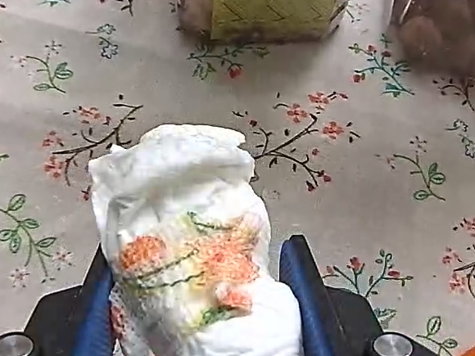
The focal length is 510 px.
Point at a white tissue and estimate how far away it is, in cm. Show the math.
Pixel: (179, 214)
Opposite edges: (118, 301), (267, 265)
Apparent size = sqrt((267 - 118)^2 + (301 - 265)^2) = 153 px
True size ≈ 3.1 cm
Distance = focal length * true size / apparent size = 510 * 3.1 / 153 = 10.3 cm
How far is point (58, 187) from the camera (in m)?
0.225
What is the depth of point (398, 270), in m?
0.211
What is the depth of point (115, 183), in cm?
10.2
